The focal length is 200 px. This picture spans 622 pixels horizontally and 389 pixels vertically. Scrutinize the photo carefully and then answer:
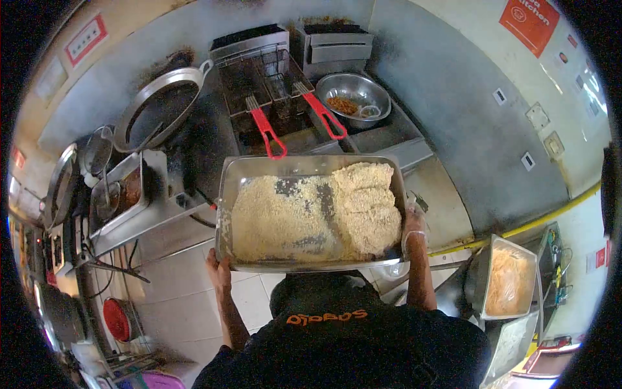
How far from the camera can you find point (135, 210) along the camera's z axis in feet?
2.062

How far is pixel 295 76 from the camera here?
82.9 centimetres

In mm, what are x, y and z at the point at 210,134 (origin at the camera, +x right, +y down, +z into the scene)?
(-439, -242, 744)

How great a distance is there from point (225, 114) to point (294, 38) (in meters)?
0.514

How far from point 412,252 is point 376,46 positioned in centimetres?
103.6

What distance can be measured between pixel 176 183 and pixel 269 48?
2.447 ft

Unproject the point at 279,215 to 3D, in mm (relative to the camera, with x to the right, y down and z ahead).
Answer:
(-102, 70, 585)

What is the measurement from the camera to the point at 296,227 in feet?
1.902

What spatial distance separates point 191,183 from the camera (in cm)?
72.6

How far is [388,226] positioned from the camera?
481 mm

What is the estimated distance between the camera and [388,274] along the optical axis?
3.677 feet

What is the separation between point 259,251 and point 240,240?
0.211 feet

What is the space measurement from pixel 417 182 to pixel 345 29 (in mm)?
993

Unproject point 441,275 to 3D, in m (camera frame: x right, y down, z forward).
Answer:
(1.609, 1.053, 1.971)

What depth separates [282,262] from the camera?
527 millimetres

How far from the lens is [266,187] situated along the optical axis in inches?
24.24

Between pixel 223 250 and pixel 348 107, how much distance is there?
905 mm

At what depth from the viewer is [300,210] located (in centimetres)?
60.2
